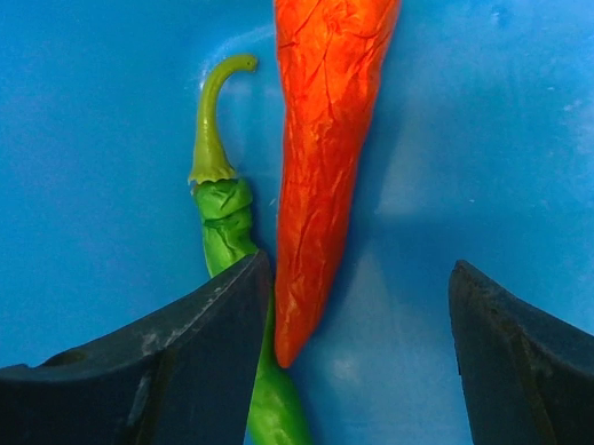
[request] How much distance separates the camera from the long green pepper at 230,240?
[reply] 19.2 cm
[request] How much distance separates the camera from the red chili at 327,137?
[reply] 15.6 cm
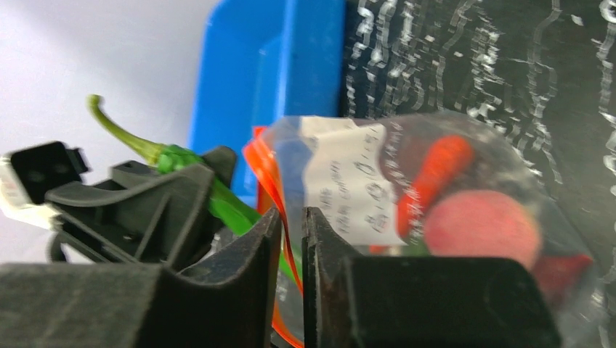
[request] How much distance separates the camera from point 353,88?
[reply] 46.3 cm
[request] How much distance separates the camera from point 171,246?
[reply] 20.1 cm
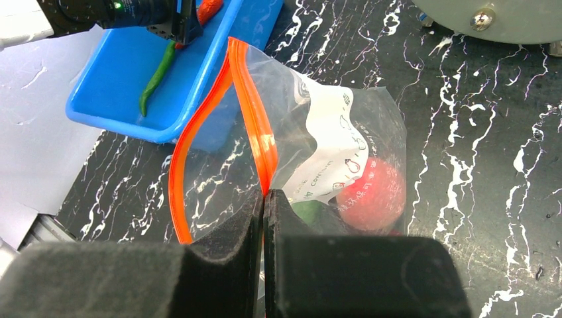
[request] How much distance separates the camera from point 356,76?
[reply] 42.6 cm
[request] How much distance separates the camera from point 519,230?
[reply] 28.5 cm
